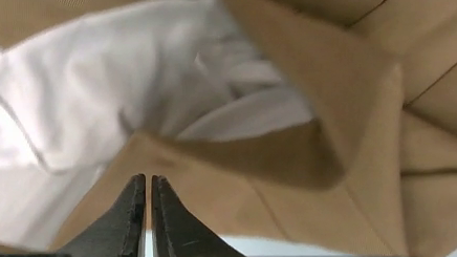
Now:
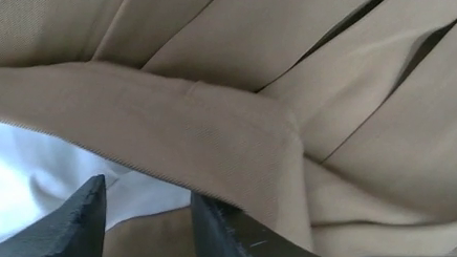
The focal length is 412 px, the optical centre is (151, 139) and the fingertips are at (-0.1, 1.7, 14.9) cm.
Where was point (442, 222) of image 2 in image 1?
out of view
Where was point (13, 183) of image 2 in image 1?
[101, 115]
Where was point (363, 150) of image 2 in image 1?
[455, 93]
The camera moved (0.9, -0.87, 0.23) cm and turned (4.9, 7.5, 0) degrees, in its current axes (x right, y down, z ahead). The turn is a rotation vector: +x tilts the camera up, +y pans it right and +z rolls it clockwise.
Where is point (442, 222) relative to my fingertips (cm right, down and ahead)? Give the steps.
Match in image 1: out of view, so can't triangulate
Estimated depth ≈ 16.1 cm
Right of the camera ≈ 11.6 cm
Down from the camera ≈ 3.3 cm
Offset = (right, down, depth) - fingertips = (11.6, 3.3, 16.1) - (-0.1, 1.7, 14.9) = (11.7, 1.6, 1.2) cm
Is that point where the fingertips would close? no
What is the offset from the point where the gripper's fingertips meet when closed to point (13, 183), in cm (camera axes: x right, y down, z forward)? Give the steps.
Match in image 1: (101, 115)
Lens distortion: too large to triangulate
Estimated depth ≈ 17.5 cm
Right of the camera = (x - centre x) × depth / focal length = (13 - 151) × 17.5 / 412 = -5.9 cm
Down from the camera = (y - centre y) × depth / focal length = (183 - 139) × 17.5 / 412 = 1.9 cm
Offset = (right, down, depth) - fingertips = (-5.9, 1.9, 17.5) - (-0.1, 1.7, 14.9) = (-5.8, 0.2, 2.6) cm
Is that point where the fingertips would close? no
